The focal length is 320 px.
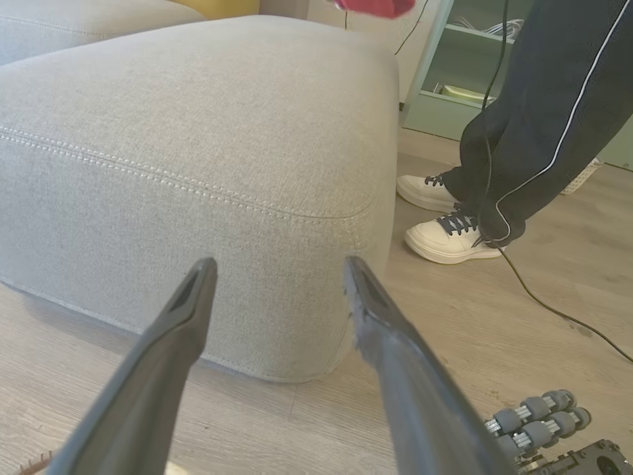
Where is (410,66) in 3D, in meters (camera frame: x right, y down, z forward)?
(0.417, -0.765, 1.454)

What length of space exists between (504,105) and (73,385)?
925 mm

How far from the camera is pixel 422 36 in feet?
4.488

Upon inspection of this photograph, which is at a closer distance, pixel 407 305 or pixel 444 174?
pixel 407 305

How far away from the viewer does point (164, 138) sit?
28.7cm

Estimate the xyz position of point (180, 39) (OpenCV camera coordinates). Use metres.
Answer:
(-0.222, -0.324, 0.500)

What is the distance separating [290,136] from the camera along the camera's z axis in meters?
0.322

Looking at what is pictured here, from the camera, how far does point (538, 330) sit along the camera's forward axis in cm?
72.2

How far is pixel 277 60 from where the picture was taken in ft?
1.611

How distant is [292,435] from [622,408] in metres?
0.612

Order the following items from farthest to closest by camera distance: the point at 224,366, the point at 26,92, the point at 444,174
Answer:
the point at 444,174 → the point at 224,366 → the point at 26,92

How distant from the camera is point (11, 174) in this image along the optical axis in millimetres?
286

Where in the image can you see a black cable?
(562,316)

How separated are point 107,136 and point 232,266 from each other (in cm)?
17.0

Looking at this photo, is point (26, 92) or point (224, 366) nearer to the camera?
point (26, 92)

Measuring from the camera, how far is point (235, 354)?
14.28 inches

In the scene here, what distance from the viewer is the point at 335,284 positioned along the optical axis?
298mm

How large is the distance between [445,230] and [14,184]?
2.671 feet
